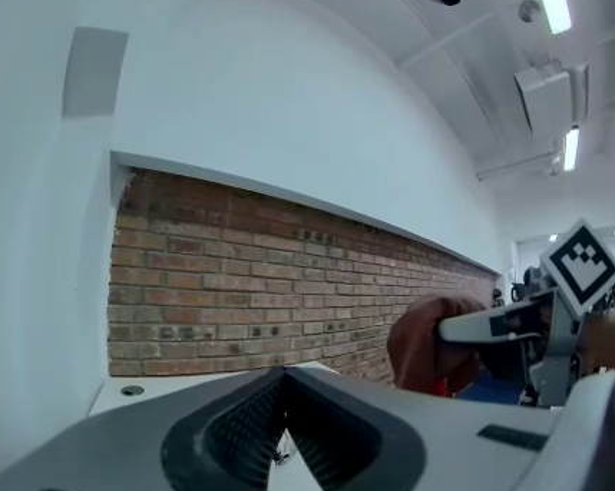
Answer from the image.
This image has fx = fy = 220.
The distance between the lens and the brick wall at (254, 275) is 0.799 m.
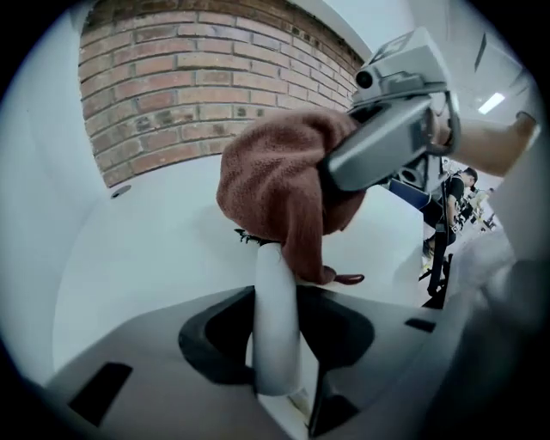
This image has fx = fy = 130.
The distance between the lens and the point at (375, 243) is 0.175 m.
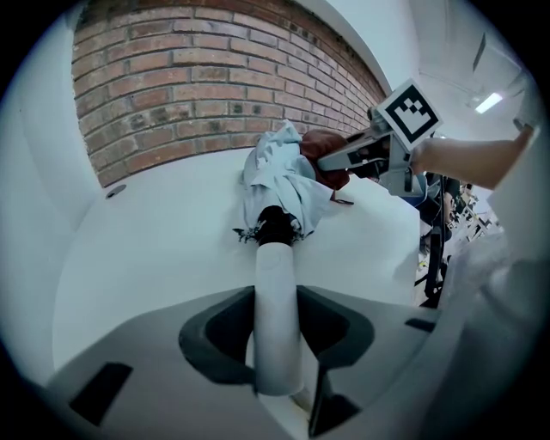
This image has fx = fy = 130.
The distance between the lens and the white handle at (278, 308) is 0.079 m.
